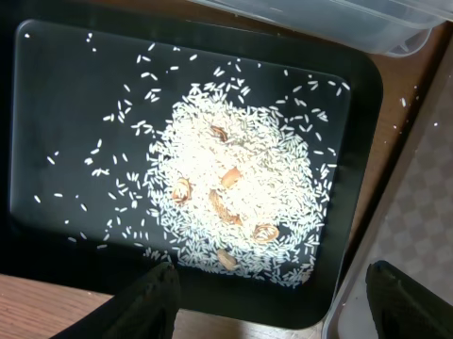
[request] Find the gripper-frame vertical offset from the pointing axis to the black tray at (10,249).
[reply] down 0.088m
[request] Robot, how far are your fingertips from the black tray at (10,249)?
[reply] 0.249m
